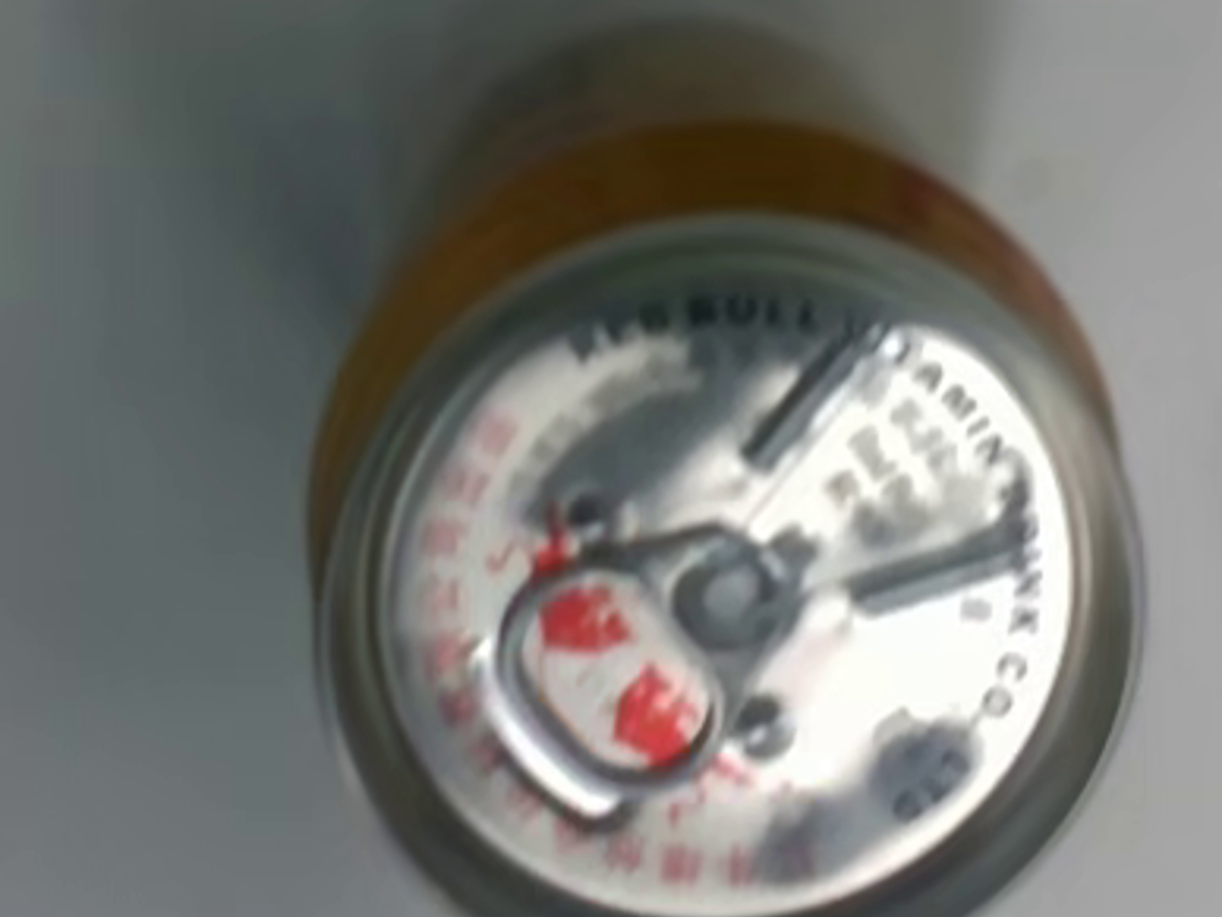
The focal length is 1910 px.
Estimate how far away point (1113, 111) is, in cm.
21.6
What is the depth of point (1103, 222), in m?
0.219
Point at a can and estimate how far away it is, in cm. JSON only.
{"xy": [725, 571], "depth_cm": 13.5}
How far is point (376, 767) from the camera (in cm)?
13.8
